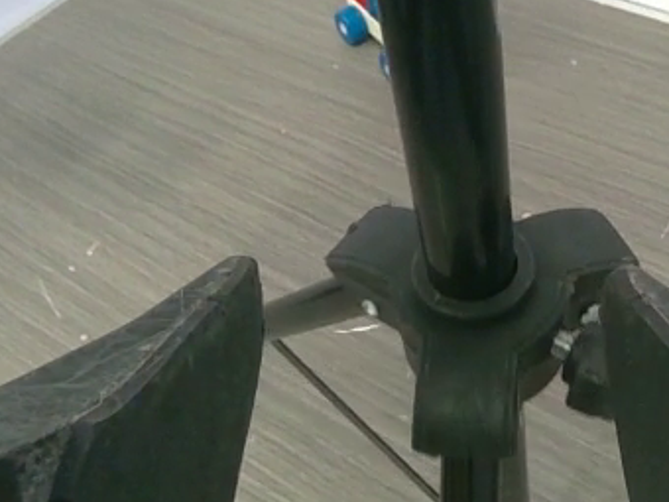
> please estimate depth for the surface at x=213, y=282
approximately 0.133 m
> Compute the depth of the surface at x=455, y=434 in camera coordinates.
approximately 0.165 m
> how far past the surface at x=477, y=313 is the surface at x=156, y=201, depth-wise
approximately 0.394 m
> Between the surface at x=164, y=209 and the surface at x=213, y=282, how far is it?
approximately 0.439 m
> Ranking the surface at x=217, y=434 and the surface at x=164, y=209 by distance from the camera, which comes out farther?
the surface at x=164, y=209
